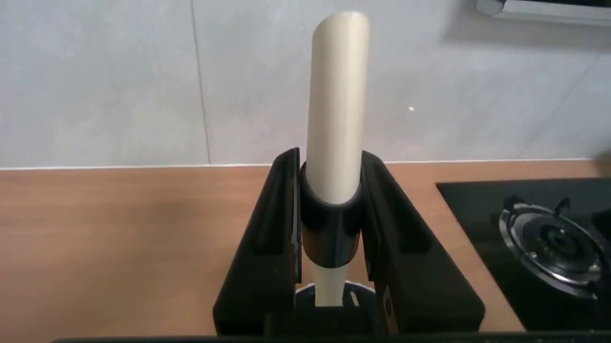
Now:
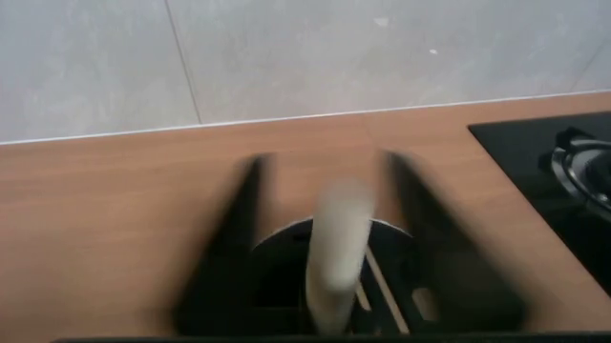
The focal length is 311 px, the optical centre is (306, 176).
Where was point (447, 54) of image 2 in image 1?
[423, 123]
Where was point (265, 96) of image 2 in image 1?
[270, 145]
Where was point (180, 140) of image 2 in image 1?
[192, 178]
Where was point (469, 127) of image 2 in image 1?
[437, 184]
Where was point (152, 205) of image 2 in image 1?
[169, 239]
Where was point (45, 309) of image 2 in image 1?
[82, 329]
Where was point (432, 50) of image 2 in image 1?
[412, 120]
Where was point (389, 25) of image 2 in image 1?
[379, 99]
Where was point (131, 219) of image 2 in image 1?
[152, 251]
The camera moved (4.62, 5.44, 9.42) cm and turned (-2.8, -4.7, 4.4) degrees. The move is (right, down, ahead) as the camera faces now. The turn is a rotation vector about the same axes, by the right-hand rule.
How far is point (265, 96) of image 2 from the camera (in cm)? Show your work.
In image 1: (270, 145)
Lens distortion: small
With the camera's turn undone = (270, 145) rotated by (2.8, 4.7, -4.4) degrees = (293, 132)
Shift in y = 132 - 96 = 36 px
Pixels from centre = 132 - 176 = -44 px
Depth = (focal length * move down - pixels from centre * move ahead) / shift = (311 * 5.44 - (-44) * 9.42) / 36 = (1691.84 - (-414.48)) / 36 = 2106.32 / 36 = 58.5 cm
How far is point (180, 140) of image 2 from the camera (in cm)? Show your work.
In image 1: (192, 178)
Lens distortion: small
With the camera's turn undone = (192, 178) rotated by (2.8, 4.7, -4.4) degrees = (220, 171)
Shift in x = 220 - 180 = 40 px
Pixels from centre = 220 - 306 = -86 px
Depth = (focal length * move right - pixels from centre * move ahead) / shift = (311 * 4.62 - (-86) * 9.42) / 40 = (1436.82 - (-810.12)) / 40 = 2246.94 / 40 = 56.2 cm
